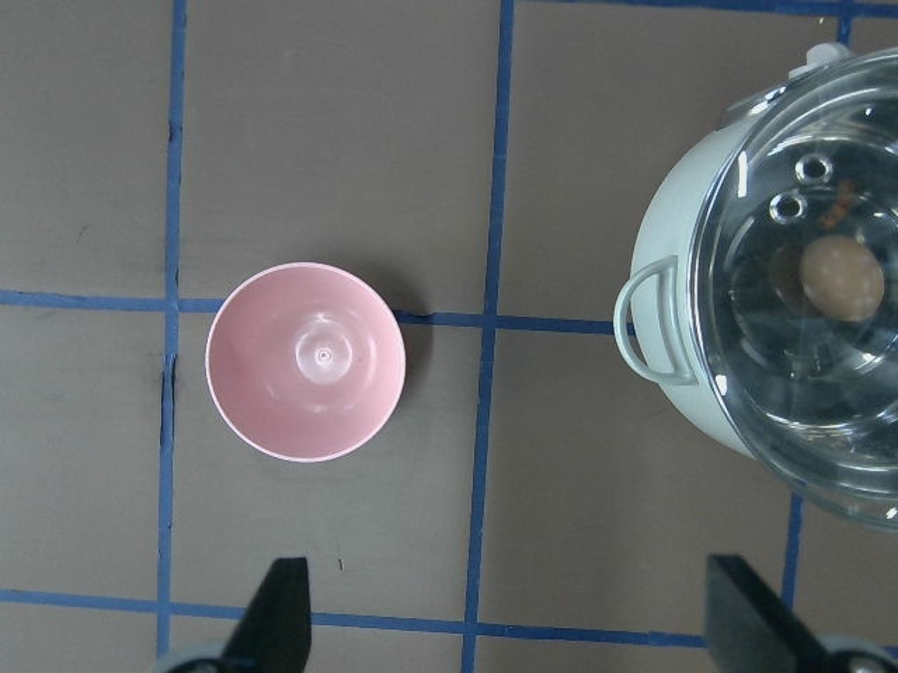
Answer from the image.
### how much further does the gripper need to advance to be level with the brown egg seen at <843, 281>
roughly 27.1 cm

### What lateral correction lines the TCP up with the brown egg seen at <843, 281>?
24.3 cm to the right

### How far should the fingers shift up or down, in the wrist frame, to be in line with the brown egg seen at <843, 281>?
6.7 cm up

